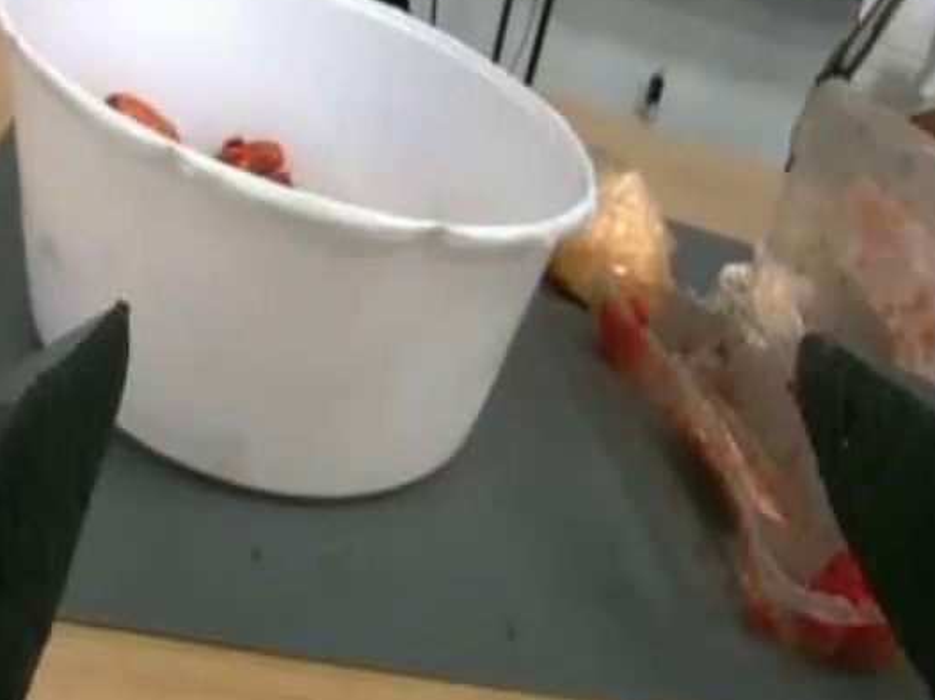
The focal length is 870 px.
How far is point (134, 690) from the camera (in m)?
0.24
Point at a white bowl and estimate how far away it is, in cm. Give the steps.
Pixel: (324, 324)
Edge pixels: (15, 100), (508, 346)
Apparent span = √((508 - 15)² + (346 - 100)²) = 551 px
Actual span ≈ 17.8 cm
Distance = focal length × actual span / apparent span = 870 × 17.8 / 551 = 28.1 cm
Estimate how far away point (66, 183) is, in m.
0.27
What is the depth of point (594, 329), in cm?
47.9
